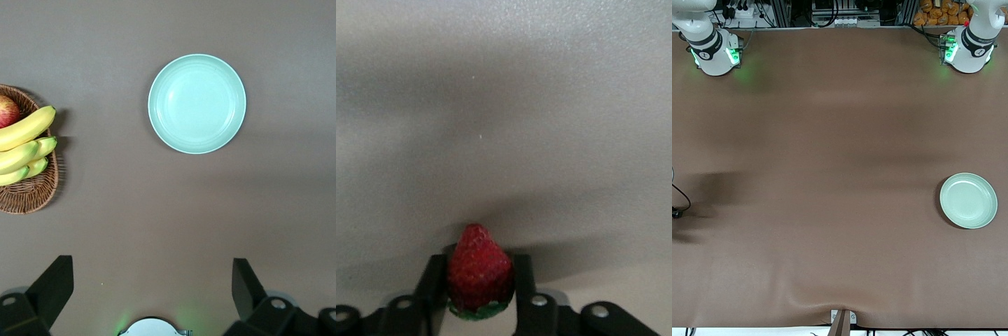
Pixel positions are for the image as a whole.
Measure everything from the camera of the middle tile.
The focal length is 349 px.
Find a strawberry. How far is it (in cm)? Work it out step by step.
Position in the image: (480, 276)
Edges: (480, 225), (480, 306)
Apparent span = 306 − 225 = 81 px
True span ≈ 3.2 cm
Distance from the camera = focal length × true span / apparent span = 349 × 3.2 / 81 = 13.8 cm
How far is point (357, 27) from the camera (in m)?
0.129
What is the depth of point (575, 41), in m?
0.133
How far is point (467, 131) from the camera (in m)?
0.141
